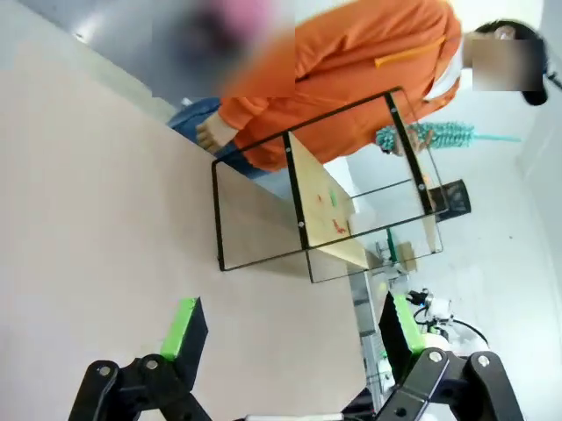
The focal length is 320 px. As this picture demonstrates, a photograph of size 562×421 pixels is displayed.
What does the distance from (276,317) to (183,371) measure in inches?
21.43

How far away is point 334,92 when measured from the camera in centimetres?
68.6

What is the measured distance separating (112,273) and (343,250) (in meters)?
0.424

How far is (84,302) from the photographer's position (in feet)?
0.926

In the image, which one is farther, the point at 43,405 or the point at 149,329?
the point at 149,329

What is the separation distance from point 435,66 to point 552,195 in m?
3.224

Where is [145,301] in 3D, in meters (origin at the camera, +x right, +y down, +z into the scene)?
(-0.176, 0.093, 0.359)

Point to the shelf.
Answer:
[329, 211]

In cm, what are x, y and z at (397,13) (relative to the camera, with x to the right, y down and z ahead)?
(24.4, -47.3, 56.3)

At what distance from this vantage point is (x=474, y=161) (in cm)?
337.0

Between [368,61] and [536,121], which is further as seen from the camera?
[536,121]

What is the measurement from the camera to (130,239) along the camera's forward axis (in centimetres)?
36.9

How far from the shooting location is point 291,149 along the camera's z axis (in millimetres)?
508

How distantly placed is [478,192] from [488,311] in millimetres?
1515

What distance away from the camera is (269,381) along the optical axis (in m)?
0.532

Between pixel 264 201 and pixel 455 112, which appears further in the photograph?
pixel 455 112

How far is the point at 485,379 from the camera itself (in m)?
0.077

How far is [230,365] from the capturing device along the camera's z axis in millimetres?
458
